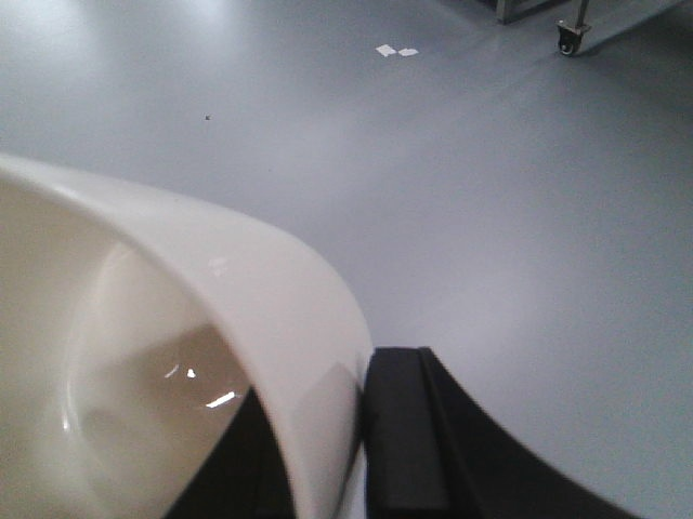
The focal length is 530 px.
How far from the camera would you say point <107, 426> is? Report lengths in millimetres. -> 173 millimetres.
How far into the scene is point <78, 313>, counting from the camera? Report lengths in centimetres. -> 17.1 centimetres.
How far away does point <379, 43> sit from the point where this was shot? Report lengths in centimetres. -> 183.0 centimetres.
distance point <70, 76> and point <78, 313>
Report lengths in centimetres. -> 185.3 centimetres.
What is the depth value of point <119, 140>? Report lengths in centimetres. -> 158.0 centimetres.
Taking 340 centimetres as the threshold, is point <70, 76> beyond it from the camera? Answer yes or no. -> No.
